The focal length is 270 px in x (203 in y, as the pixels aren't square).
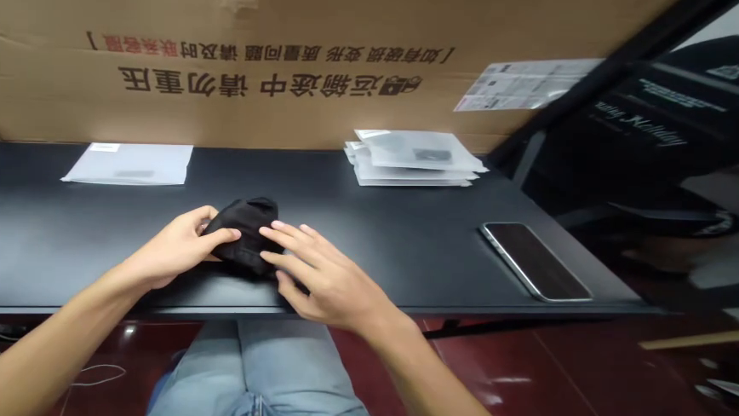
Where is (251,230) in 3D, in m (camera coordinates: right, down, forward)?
(-0.130, 0.036, 0.298)

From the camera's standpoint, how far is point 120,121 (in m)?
0.347

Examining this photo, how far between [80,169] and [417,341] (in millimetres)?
554

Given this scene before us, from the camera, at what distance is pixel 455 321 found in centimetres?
90.8

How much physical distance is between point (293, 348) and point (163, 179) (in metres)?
0.383

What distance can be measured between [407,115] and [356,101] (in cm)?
11.9

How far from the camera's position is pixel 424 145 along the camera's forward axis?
55.0 cm

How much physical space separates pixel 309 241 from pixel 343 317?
10.1 cm

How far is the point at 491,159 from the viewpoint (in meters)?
0.755

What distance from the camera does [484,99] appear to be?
59.8cm

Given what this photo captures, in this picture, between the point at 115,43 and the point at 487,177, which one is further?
the point at 487,177

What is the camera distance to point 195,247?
236 millimetres

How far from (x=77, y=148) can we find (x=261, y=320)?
0.548 m

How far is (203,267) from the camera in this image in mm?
314

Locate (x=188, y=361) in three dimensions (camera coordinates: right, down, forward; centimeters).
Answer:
(-26.8, 32.7, 36.6)

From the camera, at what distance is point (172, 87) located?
324 millimetres

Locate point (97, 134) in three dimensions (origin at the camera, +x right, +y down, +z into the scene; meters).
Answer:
(-0.474, -0.181, 0.348)

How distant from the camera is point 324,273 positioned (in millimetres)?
280

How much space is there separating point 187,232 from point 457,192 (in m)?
0.531
